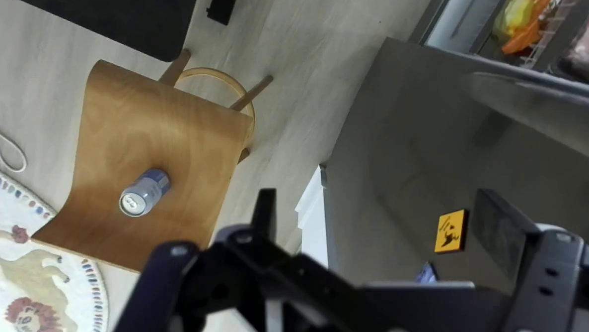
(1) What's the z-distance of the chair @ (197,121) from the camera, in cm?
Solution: 82.0
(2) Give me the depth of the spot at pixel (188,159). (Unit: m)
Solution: 0.858
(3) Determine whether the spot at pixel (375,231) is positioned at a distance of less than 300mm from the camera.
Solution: Nope
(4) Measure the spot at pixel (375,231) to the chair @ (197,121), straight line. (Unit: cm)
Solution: 45.3
